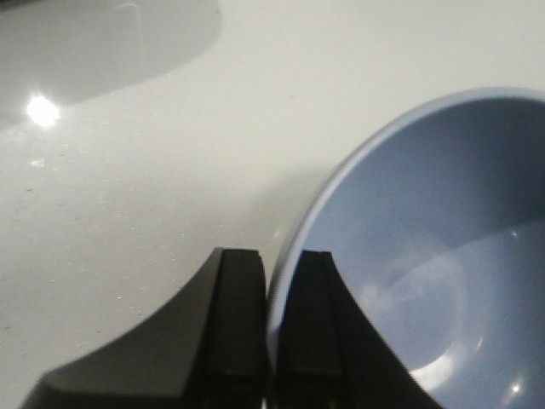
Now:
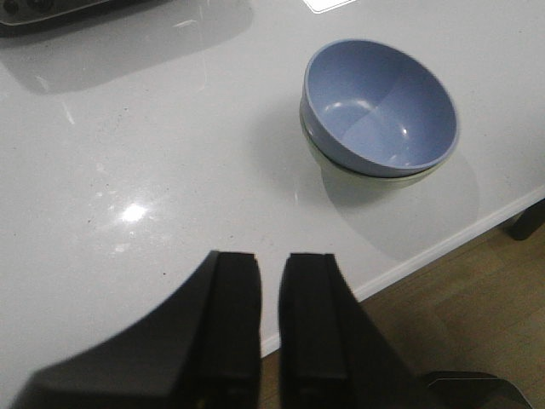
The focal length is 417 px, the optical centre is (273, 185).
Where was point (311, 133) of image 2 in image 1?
hidden
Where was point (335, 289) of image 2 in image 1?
on the gripper
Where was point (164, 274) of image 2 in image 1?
out of view
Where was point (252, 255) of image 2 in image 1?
on the gripper
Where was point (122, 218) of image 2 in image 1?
hidden
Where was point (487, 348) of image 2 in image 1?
hidden
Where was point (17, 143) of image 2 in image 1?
out of view
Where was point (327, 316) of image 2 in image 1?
on the gripper
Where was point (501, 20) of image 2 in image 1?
[527, 65]
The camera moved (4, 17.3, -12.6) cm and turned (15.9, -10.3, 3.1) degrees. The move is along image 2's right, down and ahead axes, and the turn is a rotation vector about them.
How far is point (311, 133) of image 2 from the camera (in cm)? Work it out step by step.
In image 1: hidden, so can't triangulate
Depth by eye ≈ 32.7 cm
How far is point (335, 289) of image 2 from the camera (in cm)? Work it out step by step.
In image 1: it moves with the camera, so can't triangulate
Depth by eye ≈ 9.6 cm
